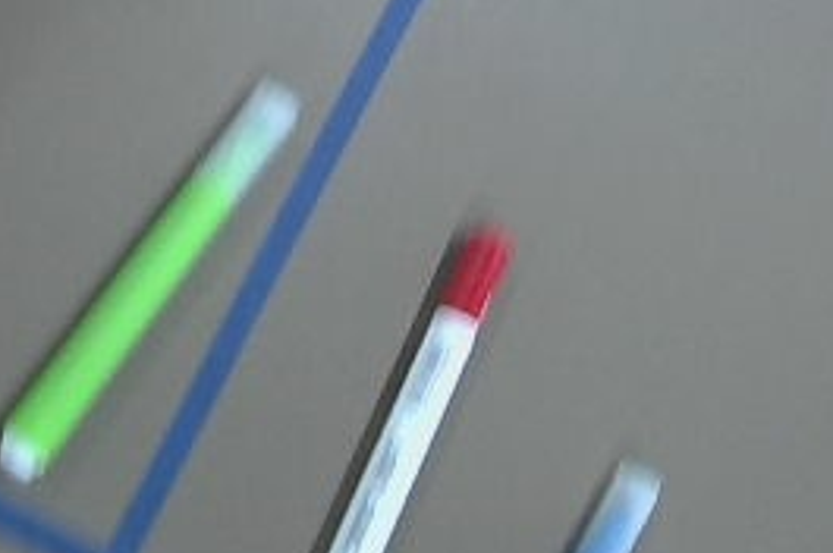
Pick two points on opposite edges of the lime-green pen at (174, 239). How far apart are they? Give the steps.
True size ≈ 15.3 cm
Opposite edges: (7, 469), (285, 88)
Size in the image = sqrt((285 - 7)^2 + (469 - 88)^2) = 472 px
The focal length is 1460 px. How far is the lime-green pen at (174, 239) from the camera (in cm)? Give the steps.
Distance = focal length * true size / size in the image = 1460 * 15.3 / 472 = 47.3 cm
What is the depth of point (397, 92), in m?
0.51
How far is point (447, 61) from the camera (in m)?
0.52
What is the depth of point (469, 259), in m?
0.50
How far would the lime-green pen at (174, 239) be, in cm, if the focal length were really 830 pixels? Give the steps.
Distance = focal length * true size / size in the image = 830 * 15.3 / 472 = 26.9 cm
